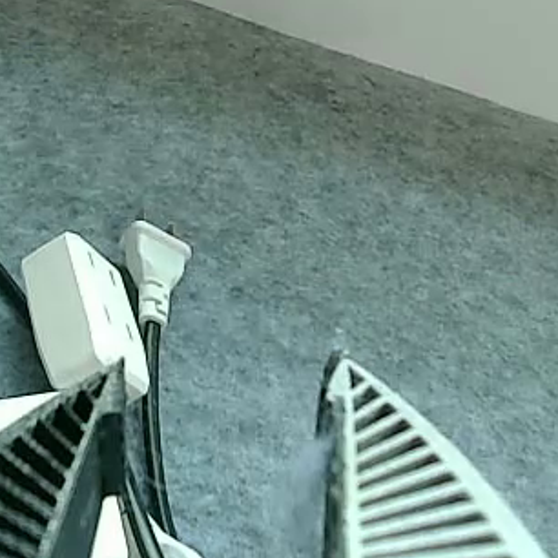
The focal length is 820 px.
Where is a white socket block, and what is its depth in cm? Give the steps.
Position in the image: (81, 309)
Endpoints: (34, 338), (130, 306)
Size in pixels = √((130 − 34)² + (338 − 306)²) = 101 px
True size ≈ 2.9 cm
Distance from the camera = focal length × true size ÷ size in pixels = 820 × 2.9 ÷ 101 = 23.5 cm
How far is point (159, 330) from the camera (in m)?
0.248
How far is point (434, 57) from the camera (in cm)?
43.1
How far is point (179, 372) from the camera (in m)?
0.250
